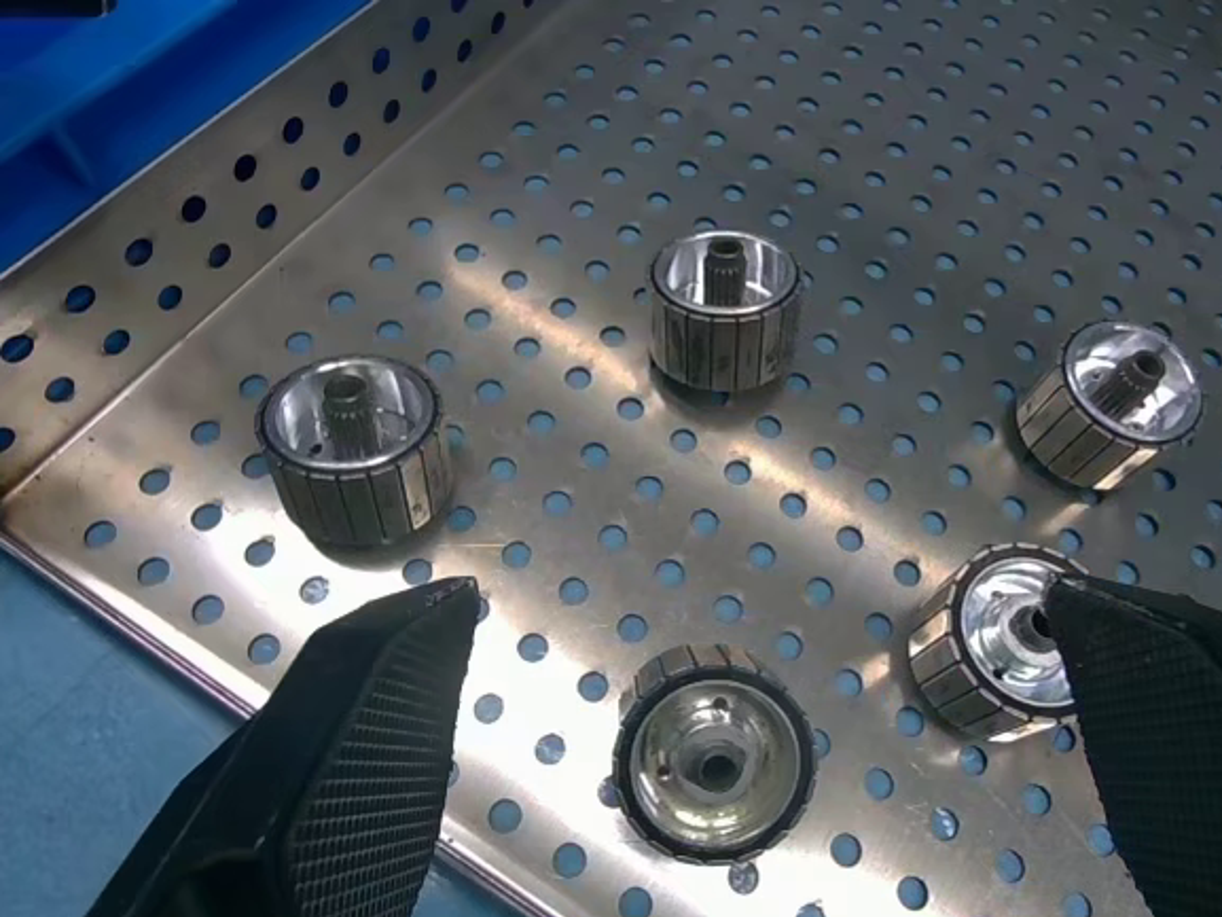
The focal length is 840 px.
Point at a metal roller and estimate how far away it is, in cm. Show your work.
Location: (350, 424)
Endpoints: (271, 465), (440, 437)
Size in the image = √((440 - 271)² + (465 - 437)²) = 171 px
True size ≈ 3.5 cm
Distance = focal length × true size / size in the image = 840 × 3.5 / 171 = 17.2 cm
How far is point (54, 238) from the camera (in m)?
0.171
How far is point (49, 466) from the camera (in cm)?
19.7
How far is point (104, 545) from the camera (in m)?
0.191
